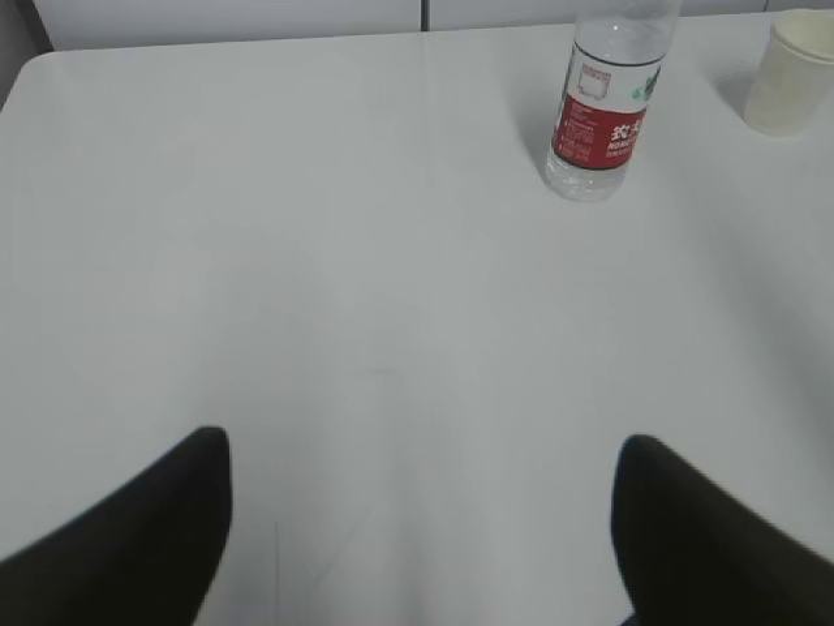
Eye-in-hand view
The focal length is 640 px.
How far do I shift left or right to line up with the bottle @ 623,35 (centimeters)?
right 11.8cm
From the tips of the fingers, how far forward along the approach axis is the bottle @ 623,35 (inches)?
12.3in
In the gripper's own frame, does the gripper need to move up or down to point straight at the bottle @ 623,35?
up
